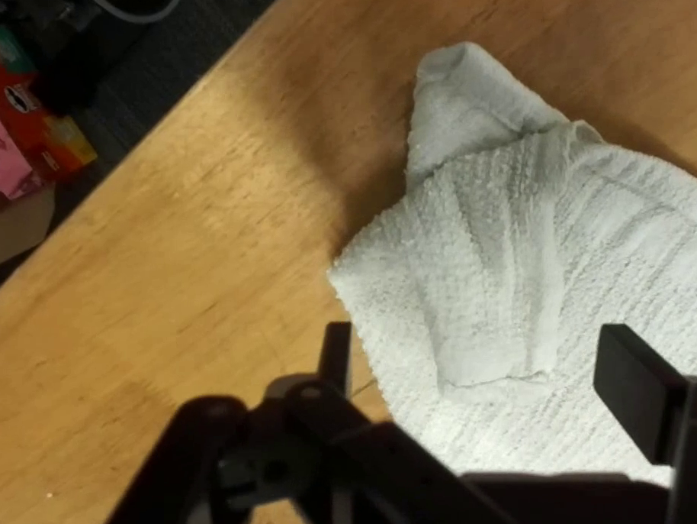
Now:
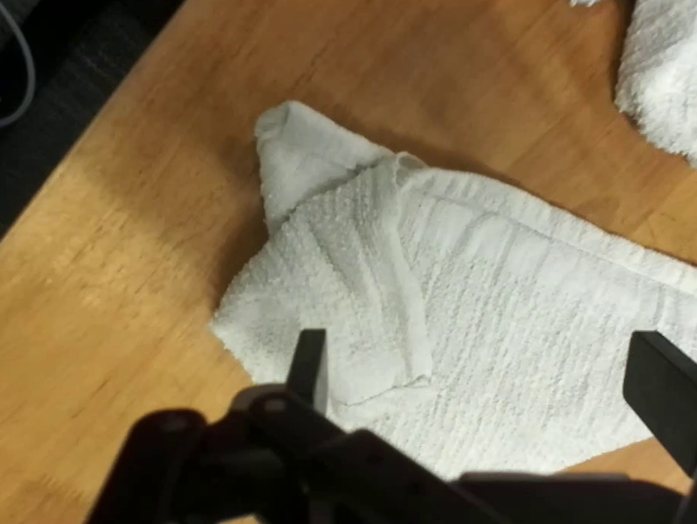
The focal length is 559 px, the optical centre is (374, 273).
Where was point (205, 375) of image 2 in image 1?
[310, 319]
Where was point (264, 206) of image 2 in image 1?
[408, 156]
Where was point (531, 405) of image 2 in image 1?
hidden
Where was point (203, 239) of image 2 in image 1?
[336, 180]
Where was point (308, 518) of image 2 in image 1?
on the gripper
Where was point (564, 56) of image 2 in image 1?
out of view
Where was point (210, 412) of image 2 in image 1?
[308, 356]
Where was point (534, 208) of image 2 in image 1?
out of view
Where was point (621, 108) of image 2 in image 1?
out of view
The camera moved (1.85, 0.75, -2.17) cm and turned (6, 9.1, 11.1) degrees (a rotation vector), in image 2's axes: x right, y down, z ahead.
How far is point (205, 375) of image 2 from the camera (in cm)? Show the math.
Same point in image 1: (310, 319)
Lens distortion: small
With the camera's turn undone = (310, 319) rotated by (-6, -9.1, -11.1) degrees = (233, 402)
Disparity in x = 233 − 205 = 28 px
Pixels from centre = 233 − 374 = -141 px
Depth = (focal length × move right − pixels from centre × move ahead) ÷ disparity = (559 × 1.85 − (-141) × (-2.17)) ÷ 28 = (1034.15 − 305.97) ÷ 28 = 728.18 ÷ 28 = 26.0 cm
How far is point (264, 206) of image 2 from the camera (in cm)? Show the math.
Same point in image 1: (408, 156)
Lens distortion: small
With the camera's turn undone = (408, 156) rotated by (-6, -9.1, -11.1) degrees = (302, 220)
Disparity in x = 302 − 264 = 38 px
Pixels from centre = 302 − 374 = -72 px
Depth = (focal length × move right − pixels from centre × move ahead) ÷ disparity = (559 × 1.85 − (-72) × (-2.17)) ÷ 38 = (1034.15 − 156.24) ÷ 38 = 877.91 ÷ 38 = 23.1 cm
